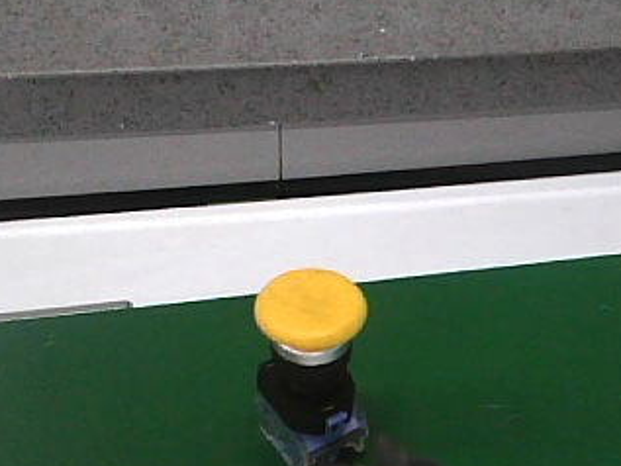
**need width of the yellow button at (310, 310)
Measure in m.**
I'd say 0.036 metres.

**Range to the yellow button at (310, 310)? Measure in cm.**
About 31.0 centimetres from the camera.

